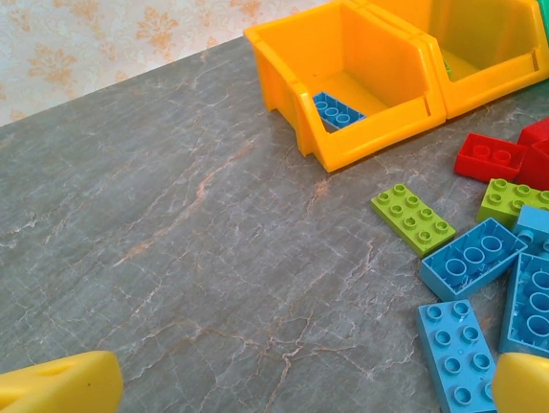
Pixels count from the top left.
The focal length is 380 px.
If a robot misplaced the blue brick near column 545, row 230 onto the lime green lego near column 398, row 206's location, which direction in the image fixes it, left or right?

right

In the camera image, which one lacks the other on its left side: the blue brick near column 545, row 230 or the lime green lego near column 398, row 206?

the lime green lego

